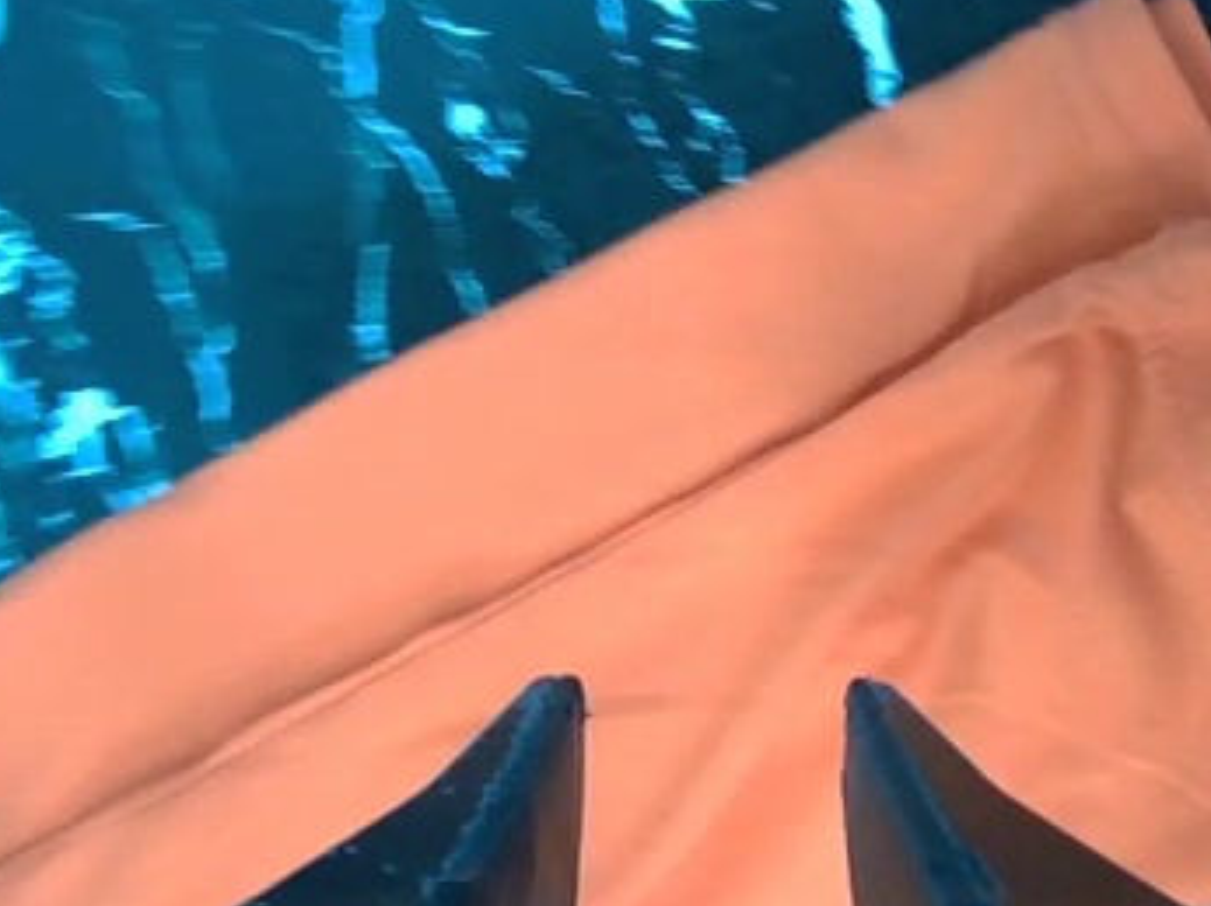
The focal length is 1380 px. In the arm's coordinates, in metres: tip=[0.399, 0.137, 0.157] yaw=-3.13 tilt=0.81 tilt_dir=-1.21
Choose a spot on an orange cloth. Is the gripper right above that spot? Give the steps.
Orange cloth: pixel (974, 411)
Going straight down, the gripper lands at: (944, 543)
Error right in the picture ≈ 0.006 m
Error up in the picture ≈ 0.028 m
Picture right, in the arm's axes = (cos(yaw), sin(yaw)) = (cos(-3.13), sin(-3.13)) = (-1.000, -0.012)
Picture up, in the arm's axes = (-sin(yaw), cos(yaw)) = (0.012, -1.000)
Move = error right * picture right + error up * picture up = 0.006 * (-1.000, -0.012) + 0.028 * (0.012, -1.000) = (-0.006, -0.028) m
Target = tip + move = (0.399, 0.137) + (-0.006, -0.028) = (0.393, 0.109) m
Distance to move = sqrt((-0.006)^2 + (-0.028)^2) = 0.029 m
Lined up (within 0.02 m)? 0.029 >= 0.02, so no
